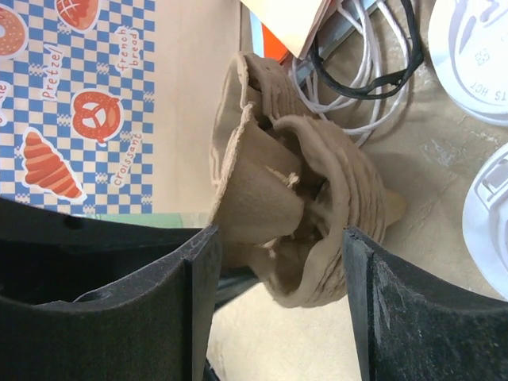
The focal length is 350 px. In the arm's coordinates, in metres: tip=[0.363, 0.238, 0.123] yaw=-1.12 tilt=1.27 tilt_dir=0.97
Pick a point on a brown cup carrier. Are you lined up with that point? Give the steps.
Brown cup carrier: at (296, 178)
Where the gripper would land if it went straight down: (439, 228)
Error right in the picture ~ -0.012 m
Error up in the picture ~ 0.026 m
Picture right, in the arm's axes = (cos(yaw), sin(yaw)) = (cos(-1.12), sin(-1.12)) = (0.436, -0.900)
Picture up, in the arm's axes = (-sin(yaw), cos(yaw)) = (0.900, 0.436)
Move = error right * picture right + error up * picture up = -0.012 * (0.436, -0.900) + 0.026 * (0.900, 0.436) = (0.018, 0.022) m
New position = tip + move = (0.363, 0.238) + (0.018, 0.022) = (0.381, 0.260) m
Distance to move = sqrt(0.018**2 + 0.022**2) = 0.028 m
Lined up (within 0.02 m)? 0.028 >= 0.02, so no
